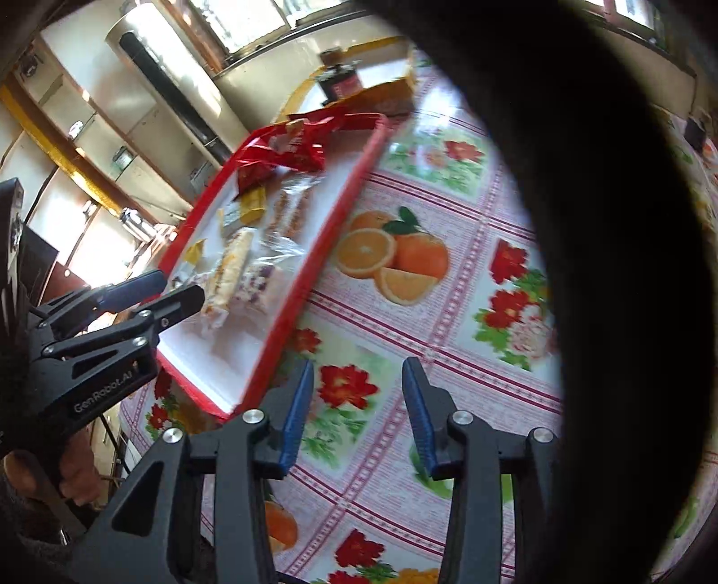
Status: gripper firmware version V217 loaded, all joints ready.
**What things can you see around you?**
I can see a red-rimmed tray, wrapped snacks, a patterned tablecloth, a dark bottle, a yellow-edged container, another gripper held by a hand, shelves and windows.

**Tell which is farther away: the point at (172, 297) or the point at (170, 345).**
the point at (170, 345)

**Is the flowered tablecloth at (404, 269) nearer the camera than the point at (498, 341), or is it the reverse?**
the point at (498, 341)

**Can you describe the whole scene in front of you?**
I'm looking at a table covered with a patterned cloth printed with flowers and oranges. A red-rimmed white tray on it holds several wrapped snacks, and a dark bottle stands near a yellow-edged container behind it. My gripper's fingers are in front, another gripper is at the left, and there are shelves and windows in the background.

**Is the separation between the tray at (340, 202) and the camera under 42 cm?**
yes

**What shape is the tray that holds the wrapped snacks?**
It is rectangular with a raised rim.

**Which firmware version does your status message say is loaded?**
Version V217.

